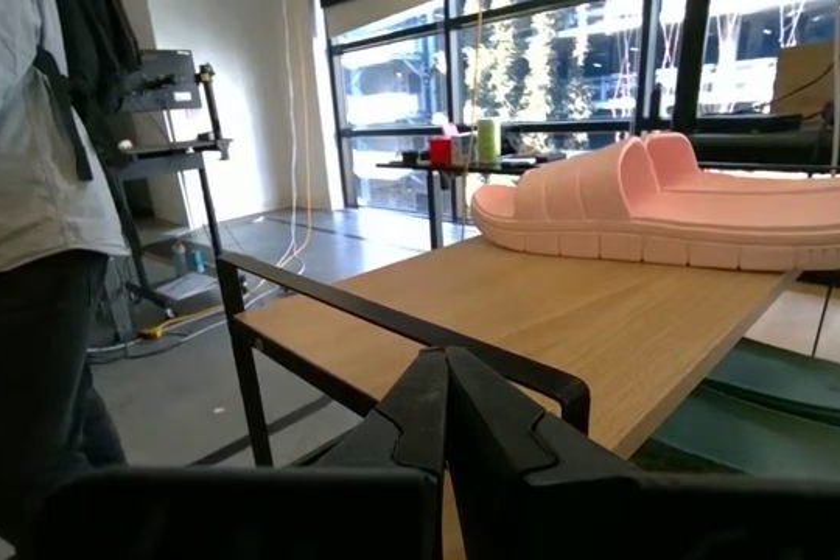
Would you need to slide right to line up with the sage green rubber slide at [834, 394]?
yes
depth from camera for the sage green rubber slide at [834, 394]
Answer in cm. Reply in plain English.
Maybe 35.6 cm.
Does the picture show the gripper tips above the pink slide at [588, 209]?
No.
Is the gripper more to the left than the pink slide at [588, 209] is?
yes
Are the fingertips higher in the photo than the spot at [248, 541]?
Yes.
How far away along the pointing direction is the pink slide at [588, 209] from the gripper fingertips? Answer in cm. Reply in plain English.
Estimated 19.2 cm.
